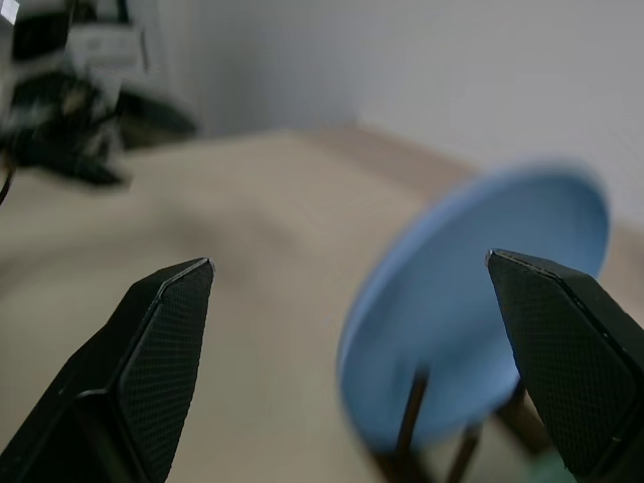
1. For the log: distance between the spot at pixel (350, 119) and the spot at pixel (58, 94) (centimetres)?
72.5
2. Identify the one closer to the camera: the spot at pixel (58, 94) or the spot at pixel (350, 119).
spot at pixel (58, 94)
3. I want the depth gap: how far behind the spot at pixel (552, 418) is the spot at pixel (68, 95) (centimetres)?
19.3
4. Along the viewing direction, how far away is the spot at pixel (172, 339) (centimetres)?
7.4
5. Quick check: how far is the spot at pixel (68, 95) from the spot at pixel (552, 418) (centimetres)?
31.7
